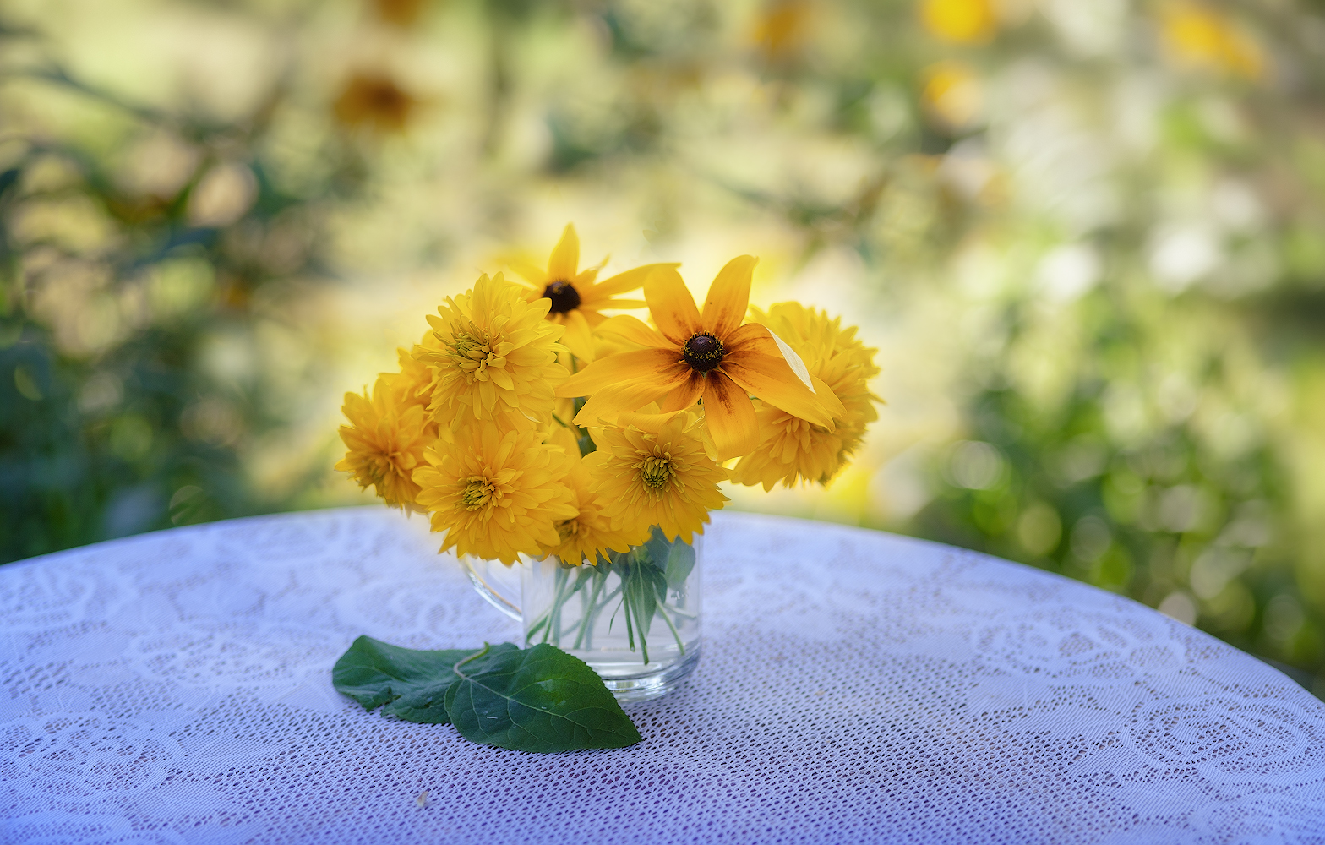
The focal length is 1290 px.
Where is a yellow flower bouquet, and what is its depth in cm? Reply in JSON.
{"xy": [603, 444], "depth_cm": 55.3}
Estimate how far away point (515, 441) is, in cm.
55.6
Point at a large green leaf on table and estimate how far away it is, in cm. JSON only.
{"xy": [536, 702], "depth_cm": 58.3}
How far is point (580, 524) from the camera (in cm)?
57.2
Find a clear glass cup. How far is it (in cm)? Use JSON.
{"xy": [610, 611], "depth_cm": 61.3}
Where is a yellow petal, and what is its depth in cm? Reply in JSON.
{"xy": [625, 371], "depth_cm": 56.7}
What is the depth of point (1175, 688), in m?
0.652
